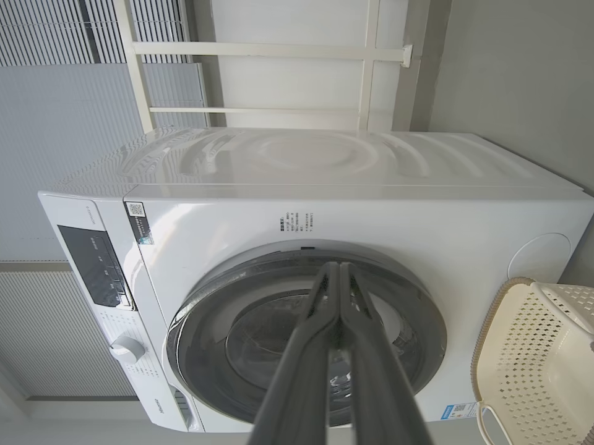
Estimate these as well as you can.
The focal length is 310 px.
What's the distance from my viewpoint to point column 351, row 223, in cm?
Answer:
42.1 cm
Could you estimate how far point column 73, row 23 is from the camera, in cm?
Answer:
108.3 cm
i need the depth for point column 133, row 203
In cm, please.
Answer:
40.6 cm
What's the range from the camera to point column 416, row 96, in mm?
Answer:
975 mm
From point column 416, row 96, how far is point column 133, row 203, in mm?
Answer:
922 mm
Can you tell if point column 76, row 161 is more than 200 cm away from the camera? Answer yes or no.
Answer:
No
